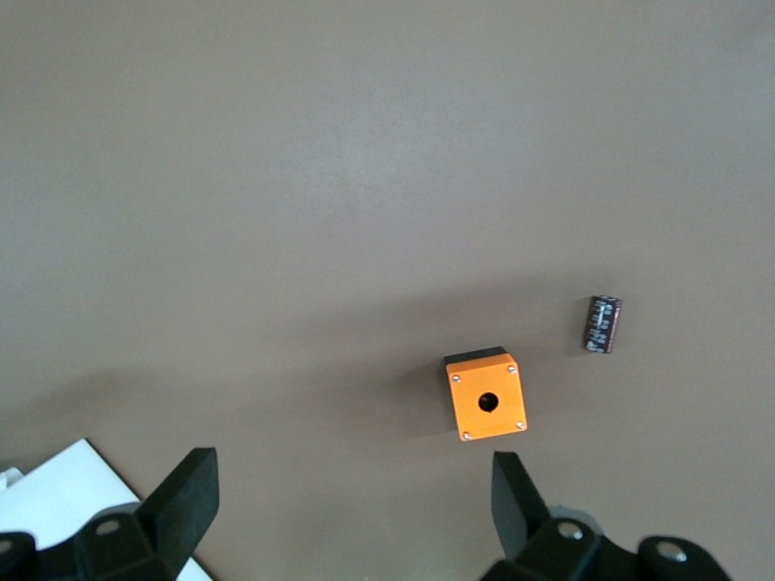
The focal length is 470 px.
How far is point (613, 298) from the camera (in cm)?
52.0
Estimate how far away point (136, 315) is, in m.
0.552
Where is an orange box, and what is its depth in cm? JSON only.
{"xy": [486, 386], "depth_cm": 49.4}
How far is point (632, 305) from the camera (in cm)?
53.9
